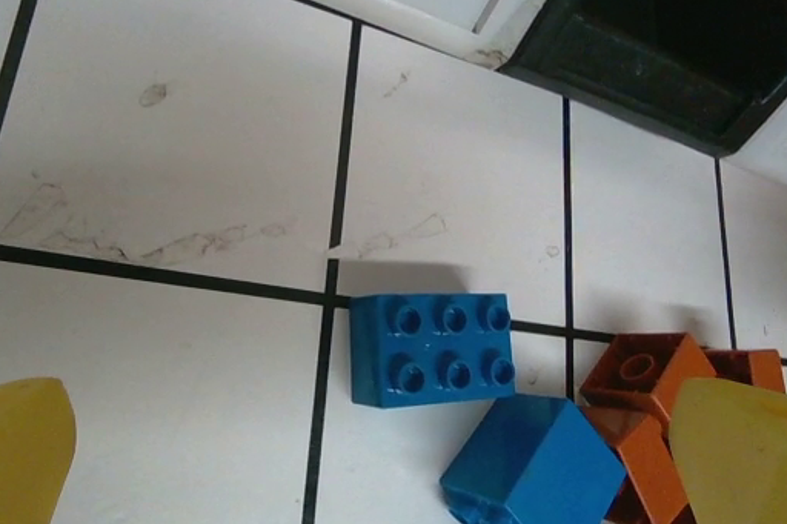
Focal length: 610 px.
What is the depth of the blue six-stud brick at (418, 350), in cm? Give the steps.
Physical size: about 5.0 cm
Endpoints: (351, 352), (511, 348)
Apparent size = sqrt((511 - 351)^2 + (352 - 348)^2) = 160 px
Depth = focal length * physical size / apparent size = 610 * 5.0 / 160 = 19.1 cm
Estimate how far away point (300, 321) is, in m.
0.182
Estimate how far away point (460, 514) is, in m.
0.183
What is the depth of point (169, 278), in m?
0.168
